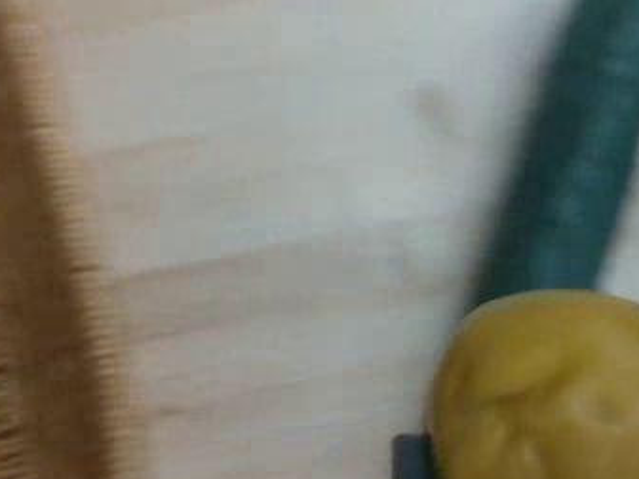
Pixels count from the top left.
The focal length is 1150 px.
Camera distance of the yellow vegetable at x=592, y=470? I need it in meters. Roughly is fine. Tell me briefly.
Somewhere near 0.14 m.

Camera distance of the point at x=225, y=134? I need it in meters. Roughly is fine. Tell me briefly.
Somewhere near 0.40 m.

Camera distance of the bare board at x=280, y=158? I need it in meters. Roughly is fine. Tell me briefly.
Somewhere near 0.39 m.

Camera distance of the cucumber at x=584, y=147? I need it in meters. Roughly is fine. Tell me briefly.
Somewhere near 0.35 m.

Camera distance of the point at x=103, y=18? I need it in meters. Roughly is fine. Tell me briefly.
Somewhere near 0.41 m.

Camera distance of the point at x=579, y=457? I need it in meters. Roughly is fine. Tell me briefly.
Somewhere near 0.14 m.

